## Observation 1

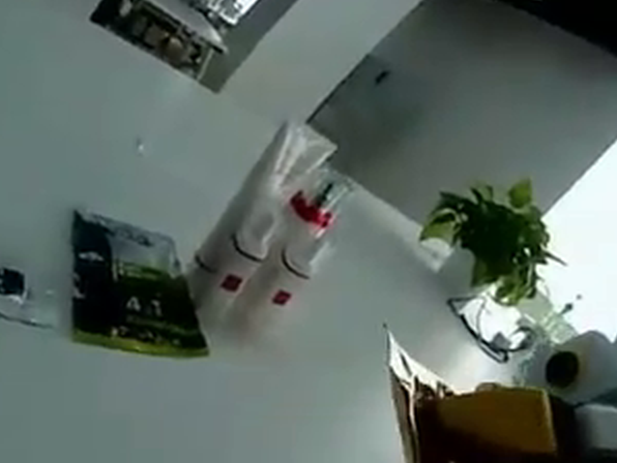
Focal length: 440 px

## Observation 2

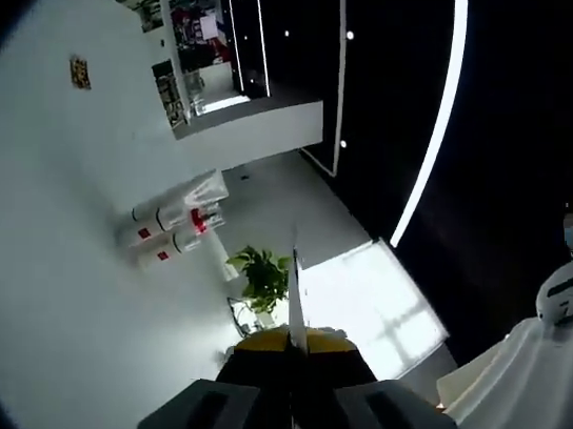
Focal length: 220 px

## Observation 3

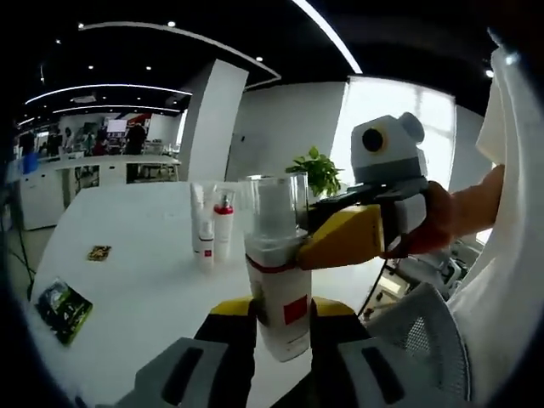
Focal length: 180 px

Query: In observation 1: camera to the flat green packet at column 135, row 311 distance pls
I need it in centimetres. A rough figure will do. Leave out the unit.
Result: 32
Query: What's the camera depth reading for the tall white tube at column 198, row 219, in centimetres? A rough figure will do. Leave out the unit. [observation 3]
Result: 33
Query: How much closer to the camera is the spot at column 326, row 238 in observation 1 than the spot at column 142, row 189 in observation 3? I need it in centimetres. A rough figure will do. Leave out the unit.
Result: 32
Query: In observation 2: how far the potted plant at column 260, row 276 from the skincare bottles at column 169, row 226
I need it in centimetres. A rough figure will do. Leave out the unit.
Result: 87
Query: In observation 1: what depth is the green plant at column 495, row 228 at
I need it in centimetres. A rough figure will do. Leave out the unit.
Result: 106
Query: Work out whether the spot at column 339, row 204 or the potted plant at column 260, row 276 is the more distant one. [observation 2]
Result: spot at column 339, row 204
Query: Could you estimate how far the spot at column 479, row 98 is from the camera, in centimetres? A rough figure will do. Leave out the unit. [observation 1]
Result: 283
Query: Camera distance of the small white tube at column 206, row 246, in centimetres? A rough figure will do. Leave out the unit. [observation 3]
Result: 33
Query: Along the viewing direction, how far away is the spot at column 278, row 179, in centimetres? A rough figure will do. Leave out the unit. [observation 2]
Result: 360
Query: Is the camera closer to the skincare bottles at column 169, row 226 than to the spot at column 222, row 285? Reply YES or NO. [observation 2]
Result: YES
